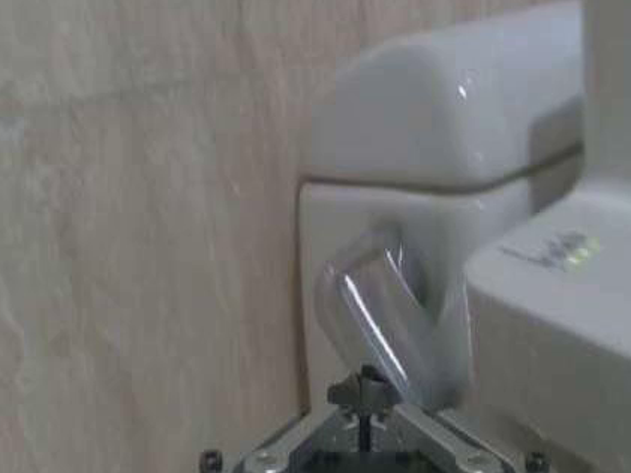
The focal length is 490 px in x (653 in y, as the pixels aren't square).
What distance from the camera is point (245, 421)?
1.121ft

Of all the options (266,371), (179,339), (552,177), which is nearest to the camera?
(552,177)

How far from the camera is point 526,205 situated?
9.43 inches

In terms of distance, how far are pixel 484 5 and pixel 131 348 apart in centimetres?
42.2

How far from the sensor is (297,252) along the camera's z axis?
361 mm

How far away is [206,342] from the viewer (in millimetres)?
319

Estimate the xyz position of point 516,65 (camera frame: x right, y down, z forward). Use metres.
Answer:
(0.104, -0.067, 0.245)

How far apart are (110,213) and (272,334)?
127mm

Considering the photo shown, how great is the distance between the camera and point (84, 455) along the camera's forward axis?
0.28 metres

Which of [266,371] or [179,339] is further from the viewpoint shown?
[266,371]

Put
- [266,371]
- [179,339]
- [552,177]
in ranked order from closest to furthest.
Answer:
[552,177] → [179,339] → [266,371]

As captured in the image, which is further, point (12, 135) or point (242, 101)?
point (242, 101)

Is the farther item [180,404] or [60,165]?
[180,404]

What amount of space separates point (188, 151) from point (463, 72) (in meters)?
0.17

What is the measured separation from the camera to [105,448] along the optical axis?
28.1cm

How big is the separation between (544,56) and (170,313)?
24.7cm

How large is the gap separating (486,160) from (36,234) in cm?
23.2

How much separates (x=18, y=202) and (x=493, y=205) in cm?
24.1

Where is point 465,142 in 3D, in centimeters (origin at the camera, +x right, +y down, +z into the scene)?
(7.2, -3.3, 22.8)

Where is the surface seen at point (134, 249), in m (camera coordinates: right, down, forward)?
(-0.106, 0.006, 0.290)

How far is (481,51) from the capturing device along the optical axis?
23.9 centimetres

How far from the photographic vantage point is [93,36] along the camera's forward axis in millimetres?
276

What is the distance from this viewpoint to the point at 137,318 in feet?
0.95
